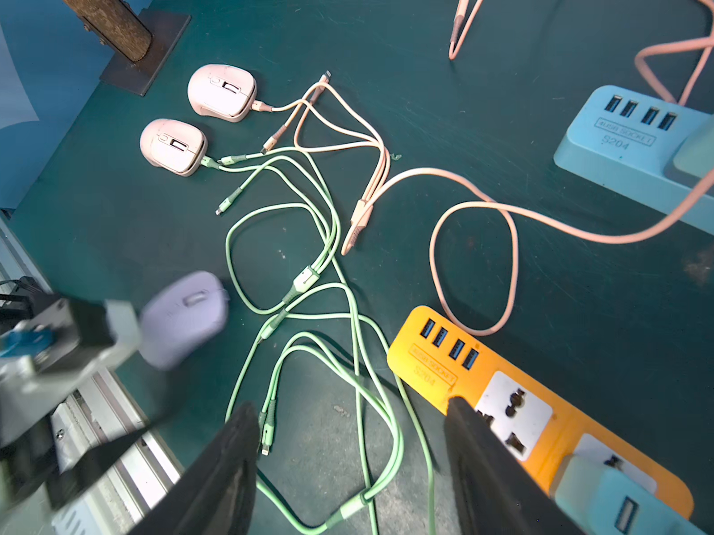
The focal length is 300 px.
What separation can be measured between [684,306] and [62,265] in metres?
0.657

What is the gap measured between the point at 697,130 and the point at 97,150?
2.205 ft

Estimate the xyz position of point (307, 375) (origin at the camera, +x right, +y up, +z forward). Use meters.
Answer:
(-0.043, -0.087, 0.264)

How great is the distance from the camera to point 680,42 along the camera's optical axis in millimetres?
241

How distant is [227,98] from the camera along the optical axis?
347 millimetres

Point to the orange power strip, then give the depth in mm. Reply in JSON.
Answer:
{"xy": [434, 352], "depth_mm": 212}

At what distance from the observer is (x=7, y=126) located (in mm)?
470

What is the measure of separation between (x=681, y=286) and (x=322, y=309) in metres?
0.254

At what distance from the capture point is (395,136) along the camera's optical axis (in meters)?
0.296

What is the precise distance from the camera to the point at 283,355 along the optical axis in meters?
0.270

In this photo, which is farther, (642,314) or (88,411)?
(88,411)

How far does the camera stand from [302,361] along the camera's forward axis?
268 millimetres

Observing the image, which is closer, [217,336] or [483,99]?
[483,99]

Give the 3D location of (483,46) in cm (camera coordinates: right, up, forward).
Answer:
(12.5, 20.5, 29.2)

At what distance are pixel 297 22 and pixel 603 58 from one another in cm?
34.5

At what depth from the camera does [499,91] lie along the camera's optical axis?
0.276 meters

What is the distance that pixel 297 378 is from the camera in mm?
266

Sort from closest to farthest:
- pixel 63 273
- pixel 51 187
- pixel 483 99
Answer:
pixel 483 99 → pixel 63 273 → pixel 51 187
